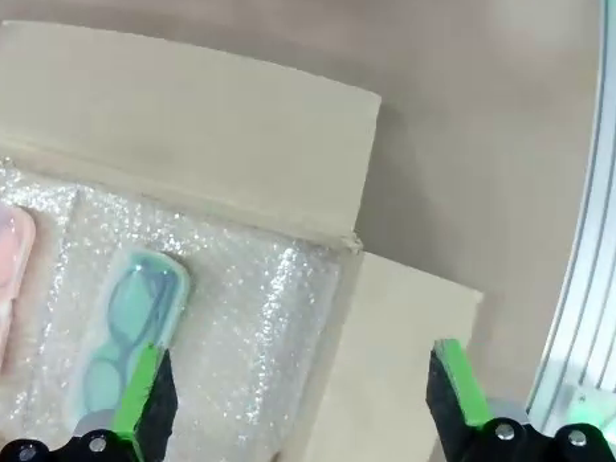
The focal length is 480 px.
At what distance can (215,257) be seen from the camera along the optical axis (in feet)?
1.190

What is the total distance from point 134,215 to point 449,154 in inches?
10.03

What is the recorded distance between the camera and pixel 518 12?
37.1cm

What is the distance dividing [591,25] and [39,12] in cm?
52.2

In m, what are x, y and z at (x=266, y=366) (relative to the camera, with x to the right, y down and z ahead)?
(-0.031, 0.104, 0.358)

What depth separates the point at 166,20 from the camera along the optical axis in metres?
0.361

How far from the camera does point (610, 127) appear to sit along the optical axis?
1.695 ft

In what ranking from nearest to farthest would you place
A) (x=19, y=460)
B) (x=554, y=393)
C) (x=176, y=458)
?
1. (x=19, y=460)
2. (x=176, y=458)
3. (x=554, y=393)

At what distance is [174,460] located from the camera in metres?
0.354

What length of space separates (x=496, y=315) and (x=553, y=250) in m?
0.073

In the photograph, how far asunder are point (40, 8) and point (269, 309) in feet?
1.138

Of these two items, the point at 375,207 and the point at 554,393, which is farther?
the point at 554,393

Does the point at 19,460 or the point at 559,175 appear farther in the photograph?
the point at 559,175

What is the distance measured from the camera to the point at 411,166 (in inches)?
14.41

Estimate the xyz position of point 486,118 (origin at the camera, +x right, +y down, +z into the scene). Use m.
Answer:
(0.147, -0.091, 0.368)

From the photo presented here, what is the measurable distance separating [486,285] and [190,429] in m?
0.262

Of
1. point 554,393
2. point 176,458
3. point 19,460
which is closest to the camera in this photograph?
point 19,460

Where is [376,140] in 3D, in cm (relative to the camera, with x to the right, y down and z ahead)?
(5.4, -7.0, 36.7)

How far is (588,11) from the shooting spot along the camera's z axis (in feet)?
1.225

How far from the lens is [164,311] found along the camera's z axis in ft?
1.125

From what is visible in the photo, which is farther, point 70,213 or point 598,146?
point 598,146

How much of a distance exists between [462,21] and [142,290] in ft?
1.122

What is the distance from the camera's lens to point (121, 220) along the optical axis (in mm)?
365
